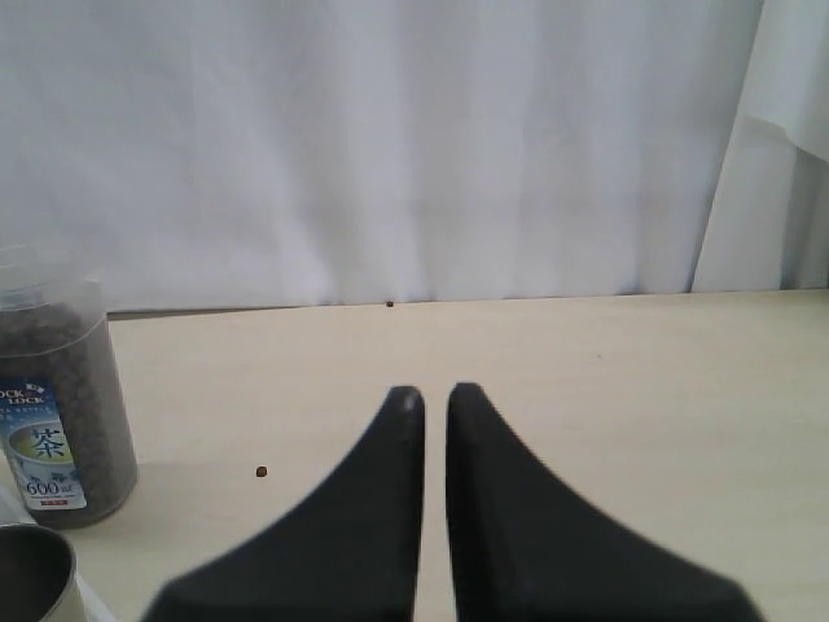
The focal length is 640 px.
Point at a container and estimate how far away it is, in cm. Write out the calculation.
Pixel: (57, 403)
Opposite edges: (26, 247), (83, 527)
Size in the image = √((83 − 26)² + (527 − 247)²) = 286 px
Physical size ≈ 18.1 cm
Depth = focal length × physical size ÷ size in the image = 640 × 18.1 ÷ 286 = 40.5 cm
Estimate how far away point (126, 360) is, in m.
0.611
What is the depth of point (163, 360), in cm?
61.0
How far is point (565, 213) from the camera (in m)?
0.681
